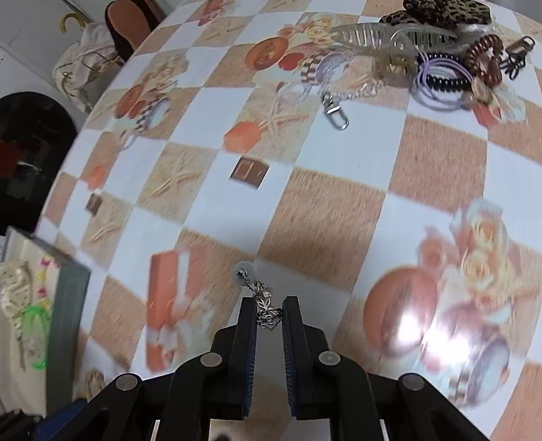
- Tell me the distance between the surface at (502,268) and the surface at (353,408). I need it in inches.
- Just about 5.4 in.
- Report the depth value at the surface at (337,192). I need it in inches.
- Approximately 6.7 in.
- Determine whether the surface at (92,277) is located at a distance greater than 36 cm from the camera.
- No
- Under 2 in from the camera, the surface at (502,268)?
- No
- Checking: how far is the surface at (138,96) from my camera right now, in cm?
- Estimated at 28.2 cm.
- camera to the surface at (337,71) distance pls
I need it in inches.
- It's roughly 7.9 in from the lens.
